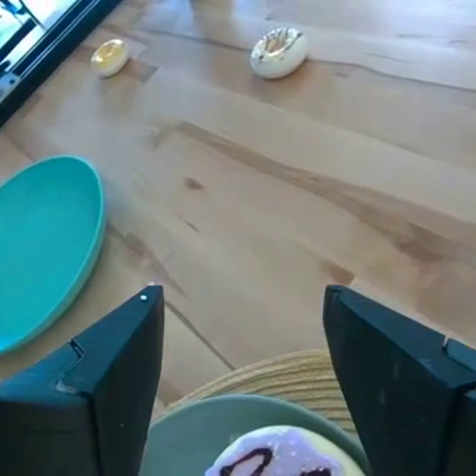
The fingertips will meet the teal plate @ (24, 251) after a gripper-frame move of 0.186 metres left, 0.099 metres down and 0.276 metres forward.
